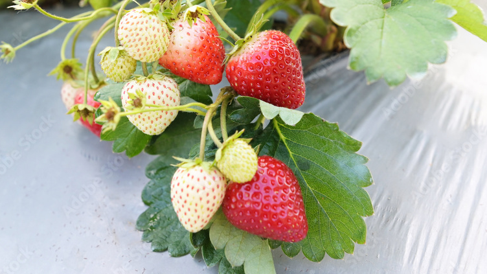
**How far are point x=26, y=210 and the white unripe strawberry at x=197, y=194 from each other? No need to be exact.**
~5 inches

**The green unripe strawberry at x=237, y=160 is how far from the camera? No need to be exact.**
~8 inches

**What's the z-distance of the red ripe strawberry at x=268, y=203 from the camera? No need to be exact.**
~9 inches

